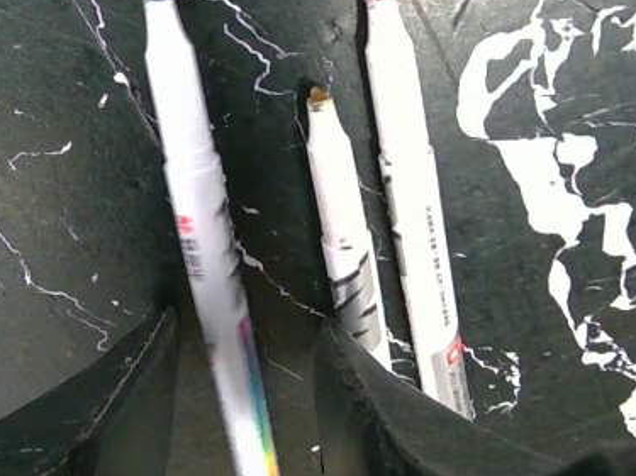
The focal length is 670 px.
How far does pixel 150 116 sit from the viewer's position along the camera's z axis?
0.120m

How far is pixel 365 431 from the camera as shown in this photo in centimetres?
8.2

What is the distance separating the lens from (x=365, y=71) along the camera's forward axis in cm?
12.1

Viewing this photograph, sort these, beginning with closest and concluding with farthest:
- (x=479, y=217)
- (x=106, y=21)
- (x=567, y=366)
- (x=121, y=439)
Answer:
(x=121, y=439) < (x=106, y=21) < (x=479, y=217) < (x=567, y=366)

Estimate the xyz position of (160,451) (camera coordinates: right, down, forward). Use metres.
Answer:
(-0.029, 0.039, 0.118)

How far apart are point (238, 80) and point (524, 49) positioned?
5.2cm

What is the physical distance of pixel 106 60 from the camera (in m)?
0.114

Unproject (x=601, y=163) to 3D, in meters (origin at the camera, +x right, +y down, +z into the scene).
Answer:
(0.056, -0.015, 0.138)

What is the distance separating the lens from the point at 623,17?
0.122 m

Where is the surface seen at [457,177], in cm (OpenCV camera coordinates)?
(2.7, -1.2, 13.6)

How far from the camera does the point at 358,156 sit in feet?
0.427

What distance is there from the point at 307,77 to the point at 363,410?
0.061 meters

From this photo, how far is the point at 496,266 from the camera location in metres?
0.149

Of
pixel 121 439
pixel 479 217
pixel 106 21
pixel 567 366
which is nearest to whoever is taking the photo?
pixel 121 439

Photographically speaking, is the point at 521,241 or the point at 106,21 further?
the point at 521,241

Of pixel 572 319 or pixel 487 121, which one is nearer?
pixel 487 121

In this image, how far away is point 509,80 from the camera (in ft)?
0.413

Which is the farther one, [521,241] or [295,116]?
[521,241]

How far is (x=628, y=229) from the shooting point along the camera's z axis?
0.148 metres

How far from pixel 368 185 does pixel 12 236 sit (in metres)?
0.073

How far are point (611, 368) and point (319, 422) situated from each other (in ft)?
0.276

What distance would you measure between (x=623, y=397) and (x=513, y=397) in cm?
2.9
